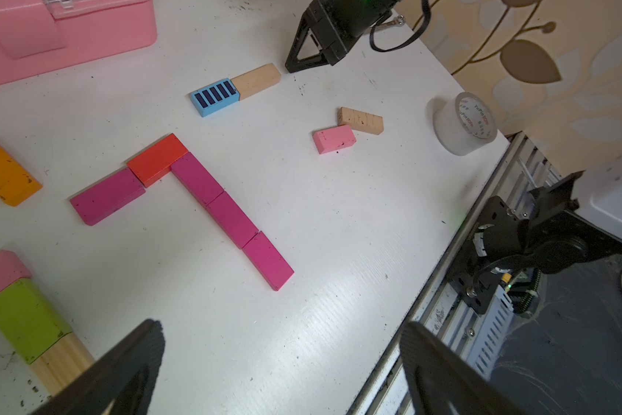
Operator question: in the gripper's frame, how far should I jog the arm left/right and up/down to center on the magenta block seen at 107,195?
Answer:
Move the gripper 17.9 cm left and 2.7 cm down.
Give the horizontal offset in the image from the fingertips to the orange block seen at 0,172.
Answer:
Probably 26.3 cm left.
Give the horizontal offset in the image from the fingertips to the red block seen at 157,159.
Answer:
Probably 14.0 cm left.
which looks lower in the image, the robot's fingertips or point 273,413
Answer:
In the image, point 273,413 appears lower than the robot's fingertips.
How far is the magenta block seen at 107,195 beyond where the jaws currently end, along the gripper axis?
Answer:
The magenta block seen at 107,195 is 15.9 cm ahead.
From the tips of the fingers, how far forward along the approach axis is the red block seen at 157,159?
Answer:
Still 19.7 cm.
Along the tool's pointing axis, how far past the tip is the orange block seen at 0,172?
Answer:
About 14.9 cm.
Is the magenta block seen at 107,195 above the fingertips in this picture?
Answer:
Yes.
